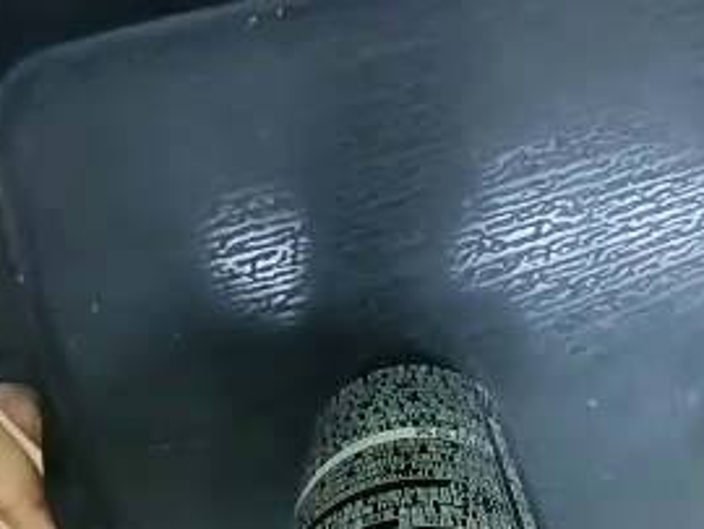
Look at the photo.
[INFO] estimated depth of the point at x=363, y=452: 17.9 cm
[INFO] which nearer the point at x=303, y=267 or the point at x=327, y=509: The point at x=327, y=509
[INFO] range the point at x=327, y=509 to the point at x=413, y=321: 9.3 cm
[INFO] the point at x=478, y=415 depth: 21.4 cm
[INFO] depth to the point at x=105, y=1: 21.8 cm
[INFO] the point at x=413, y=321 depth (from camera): 24.6 cm
